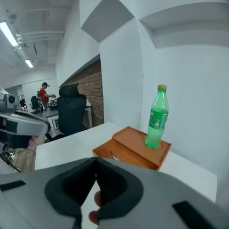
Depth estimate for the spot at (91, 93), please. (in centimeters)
~130.7cm
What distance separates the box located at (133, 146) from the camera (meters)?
~0.329m
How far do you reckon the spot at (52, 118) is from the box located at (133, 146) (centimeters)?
~120.5cm
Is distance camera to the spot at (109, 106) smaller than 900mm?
Yep
